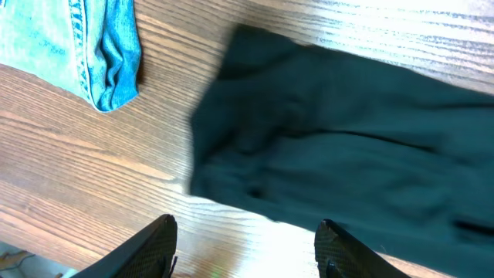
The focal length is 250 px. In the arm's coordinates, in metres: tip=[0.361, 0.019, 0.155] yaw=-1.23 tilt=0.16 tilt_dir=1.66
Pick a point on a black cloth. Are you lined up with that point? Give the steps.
Black cloth: pixel (340, 139)
Spot straight below the gripper: (273, 107)
Gap right in the picture: about 0.067 m
Gap up in the picture: about -0.027 m
Picture right, in the arm's axes = (cos(yaw), sin(yaw)) = (cos(-1.23), sin(-1.23)) = (0.334, -0.942)
Picture up, in the arm's axes = (-sin(yaw), cos(yaw)) = (0.942, 0.334)
Move = gap right * picture right + gap up * picture up = 0.067 * (0.334, -0.942) + (-0.027) * (0.942, 0.334) = (-0.003, -0.072) m
Goal = tip + move = (0.361, 0.019) + (-0.003, -0.072) = (0.358, -0.053) m
Distance to move = sqrt((-0.003)^2 + (-0.072)^2) = 0.072 m
Lined up (within 0.02 m)? 0.072 >= 0.02, so no
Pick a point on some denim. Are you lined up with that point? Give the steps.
Denim: pixel (69, 39)
Spot straight below the gripper: (273, 107)
Gap right in the picture: about -0.172 m
Gap up in the picture: about 0.060 m
Picture right, in the arm's axes = (cos(yaw), sin(yaw)) = (cos(-1.23), sin(-1.23)) = (0.334, -0.942)
Picture up, in the arm's axes = (-sin(yaw), cos(yaw)) = (0.942, 0.334)
Move = gap right * picture right + gap up * picture up = -0.172 * (0.334, -0.942) + 0.060 * (0.942, 0.334) = (-0.001, 0.182) m
Goal = tip + move = (0.361, 0.019) + (-0.001, 0.182) = (0.360, 0.201) m
Distance to move = sqrt((-0.001)^2 + 0.182^2) = 0.182 m
Lined up (within 0.02 m)? 0.182 >= 0.02, so no
